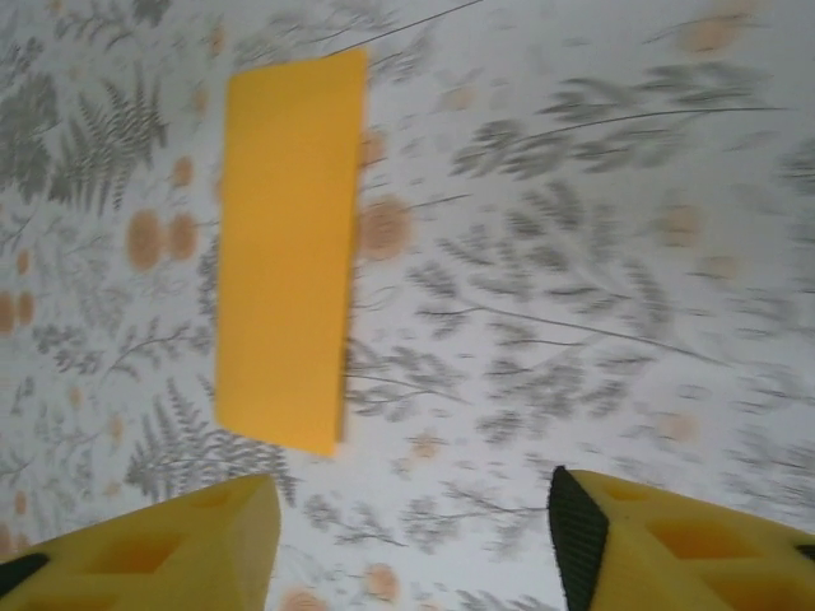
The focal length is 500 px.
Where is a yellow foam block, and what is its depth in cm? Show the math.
Location: (293, 113)
Endpoints: (271, 442), (298, 62)
Span in the image = √((298 − 271)² + (442 − 62)²) = 381 px
Real span ≈ 19.7 cm
Distance = focal length × real span / span in the image = 500 × 19.7 / 381 = 25.9 cm
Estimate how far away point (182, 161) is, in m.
0.302
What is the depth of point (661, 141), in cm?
16.7
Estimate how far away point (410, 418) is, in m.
0.218
